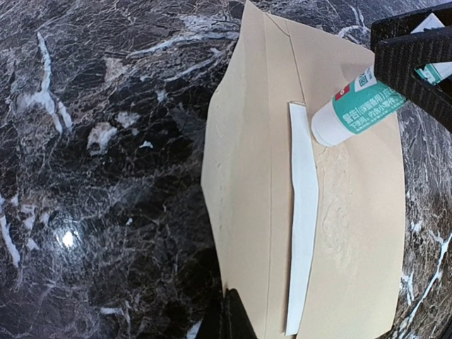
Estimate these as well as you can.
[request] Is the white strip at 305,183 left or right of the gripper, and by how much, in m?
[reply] 0.042 metres to the right
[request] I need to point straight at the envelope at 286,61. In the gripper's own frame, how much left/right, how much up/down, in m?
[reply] 0.036 metres to the right; 0.093 metres up
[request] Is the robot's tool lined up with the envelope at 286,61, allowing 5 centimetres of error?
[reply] nope
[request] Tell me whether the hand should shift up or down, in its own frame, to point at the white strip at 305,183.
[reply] up
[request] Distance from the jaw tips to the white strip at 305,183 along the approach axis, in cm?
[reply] 4.6 centimetres
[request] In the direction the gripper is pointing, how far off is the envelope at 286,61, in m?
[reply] 0.083 metres
